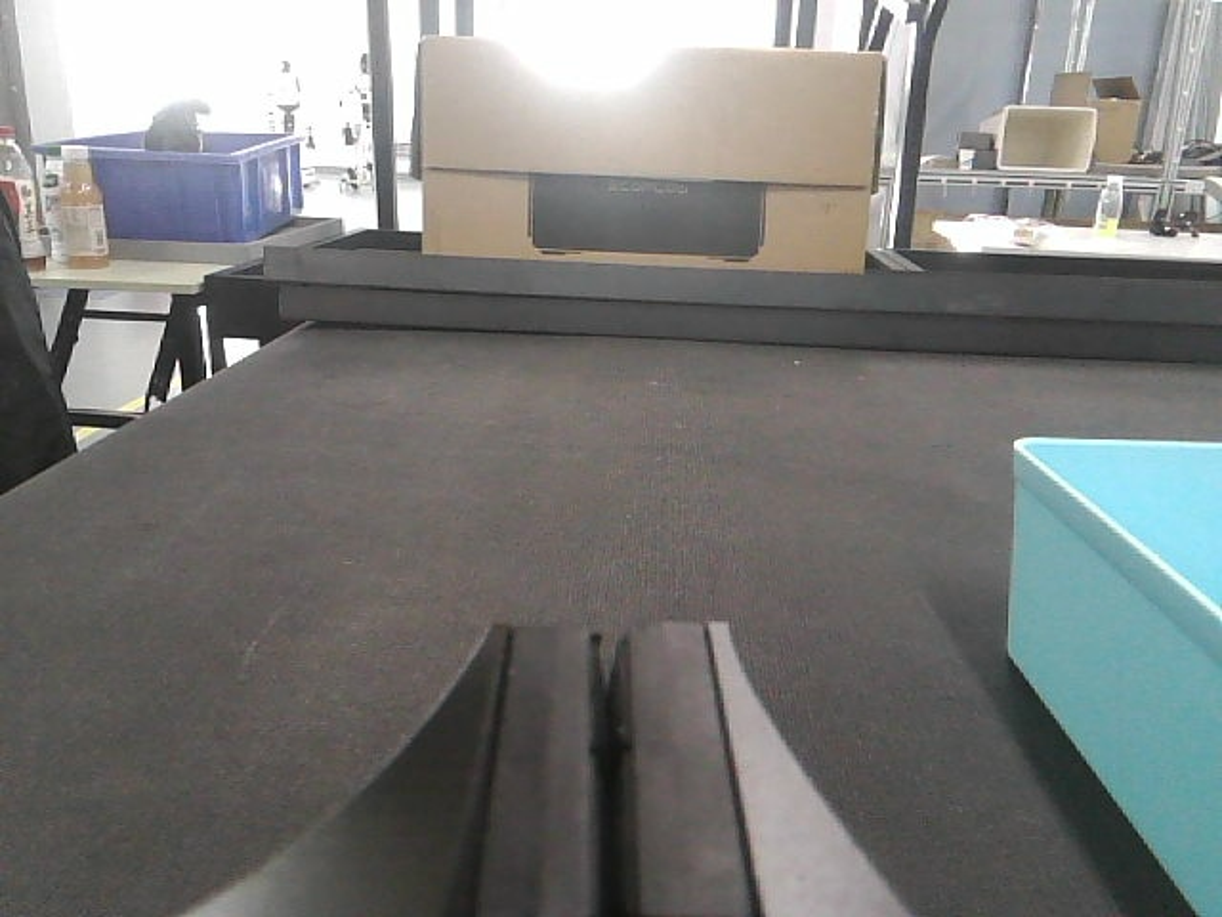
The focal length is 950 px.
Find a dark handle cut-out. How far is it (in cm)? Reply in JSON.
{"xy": [650, 218], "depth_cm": 102.5}
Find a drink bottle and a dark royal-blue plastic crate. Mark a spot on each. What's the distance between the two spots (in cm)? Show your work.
Drink bottle: at (83, 209), depth ~ 151.9 cm
Dark royal-blue plastic crate: at (182, 182), depth ~ 162.1 cm
Gap in the image plane ~ 13.2 cm
Depth gap = 162.1 - 151.9 = 10.2 cm
Distance = sqrt(gap in the image plane**2 + depth gap**2) = sqrt(13.2**2 + 10.2**2) = 16.7 cm
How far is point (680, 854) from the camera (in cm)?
7.3
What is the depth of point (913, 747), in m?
0.379
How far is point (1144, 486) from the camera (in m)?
0.433
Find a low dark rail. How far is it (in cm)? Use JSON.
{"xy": [764, 295], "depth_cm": 101.2}
